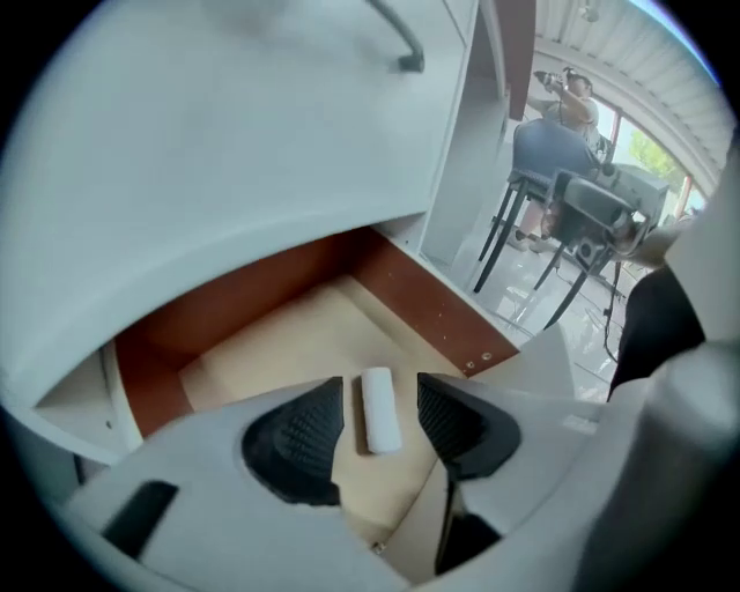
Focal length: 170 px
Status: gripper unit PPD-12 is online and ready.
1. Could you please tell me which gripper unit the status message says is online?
The gripper unit that is online is PPD-12.
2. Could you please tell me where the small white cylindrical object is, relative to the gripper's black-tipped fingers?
Between the two fingers
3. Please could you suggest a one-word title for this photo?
Gripper
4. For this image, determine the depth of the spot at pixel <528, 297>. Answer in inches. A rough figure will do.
26
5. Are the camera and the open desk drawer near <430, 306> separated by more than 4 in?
Yes.
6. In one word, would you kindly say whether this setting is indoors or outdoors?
Indoors
